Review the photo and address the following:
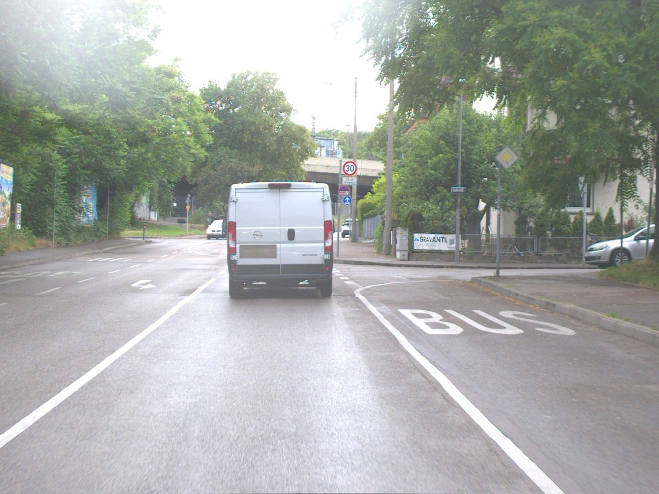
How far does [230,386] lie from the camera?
510 inches

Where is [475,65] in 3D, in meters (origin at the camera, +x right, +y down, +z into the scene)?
(3.41, -4.20, 32.82)

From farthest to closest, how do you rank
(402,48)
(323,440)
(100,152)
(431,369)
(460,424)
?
(100,152) → (402,48) → (431,369) → (460,424) → (323,440)

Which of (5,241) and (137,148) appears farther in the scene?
(137,148)

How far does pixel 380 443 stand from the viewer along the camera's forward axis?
974cm

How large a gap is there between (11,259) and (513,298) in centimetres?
2092

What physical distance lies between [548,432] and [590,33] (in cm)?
1895

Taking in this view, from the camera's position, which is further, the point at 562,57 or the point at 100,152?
the point at 100,152

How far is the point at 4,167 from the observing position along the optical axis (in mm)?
45960

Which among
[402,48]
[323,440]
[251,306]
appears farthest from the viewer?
[402,48]

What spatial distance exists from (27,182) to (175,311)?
3326cm

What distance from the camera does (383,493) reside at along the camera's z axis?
802cm

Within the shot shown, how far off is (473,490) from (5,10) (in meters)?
25.6

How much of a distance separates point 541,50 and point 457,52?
259 cm

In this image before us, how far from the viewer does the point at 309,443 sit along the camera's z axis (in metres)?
9.70

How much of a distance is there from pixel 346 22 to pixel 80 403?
83.9 ft

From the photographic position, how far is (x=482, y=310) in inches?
939

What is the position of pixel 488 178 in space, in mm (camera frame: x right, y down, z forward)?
(5533, -2377, 49244)

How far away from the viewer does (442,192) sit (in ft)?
164

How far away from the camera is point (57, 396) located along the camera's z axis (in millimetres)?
12291

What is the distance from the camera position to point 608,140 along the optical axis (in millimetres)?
28402

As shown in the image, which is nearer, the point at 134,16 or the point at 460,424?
the point at 460,424

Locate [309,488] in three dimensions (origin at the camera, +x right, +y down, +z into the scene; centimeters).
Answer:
(-11, 137, 807)
